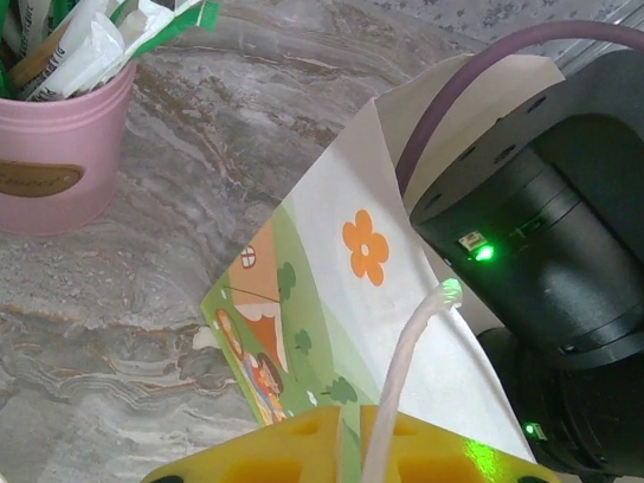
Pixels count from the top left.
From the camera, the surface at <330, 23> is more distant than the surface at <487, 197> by 450 mm.
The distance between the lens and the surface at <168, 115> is 417 mm.
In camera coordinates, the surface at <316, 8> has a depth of 557 mm.
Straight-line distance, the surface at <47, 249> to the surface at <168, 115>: 154 mm.
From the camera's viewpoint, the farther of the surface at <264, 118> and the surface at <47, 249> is the surface at <264, 118>.
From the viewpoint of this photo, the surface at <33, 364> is 305 mm away.
